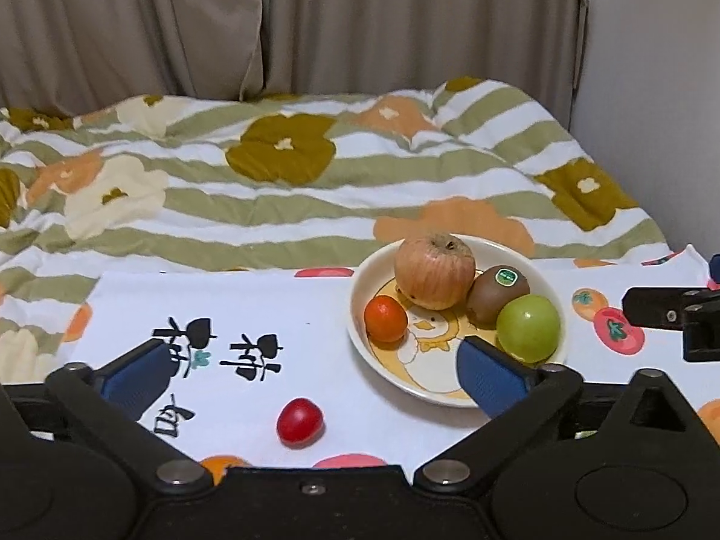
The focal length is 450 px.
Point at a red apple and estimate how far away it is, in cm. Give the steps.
Position in the image: (434, 271)
Opposite edges: (394, 271), (476, 271)
Size in the image = 476 − 394 = 82 px
Actual size ≈ 7.1 cm
Depth = focal length × actual size / size in the image = 450 × 7.1 / 82 = 39.0 cm
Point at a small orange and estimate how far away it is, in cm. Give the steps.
Position in the image: (385, 318)
Opposite edges: (385, 295), (385, 342)
Size in the image = 342 − 295 = 47 px
Actual size ≈ 3.8 cm
Depth = focal length × actual size / size in the image = 450 × 3.8 / 47 = 36.4 cm
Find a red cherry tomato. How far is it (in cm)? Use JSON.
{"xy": [300, 421], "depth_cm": 29.9}
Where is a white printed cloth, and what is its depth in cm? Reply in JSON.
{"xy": [230, 304], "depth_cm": 42.6}
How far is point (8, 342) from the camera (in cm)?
61.1
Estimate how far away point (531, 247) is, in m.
0.720
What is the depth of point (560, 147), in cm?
95.7
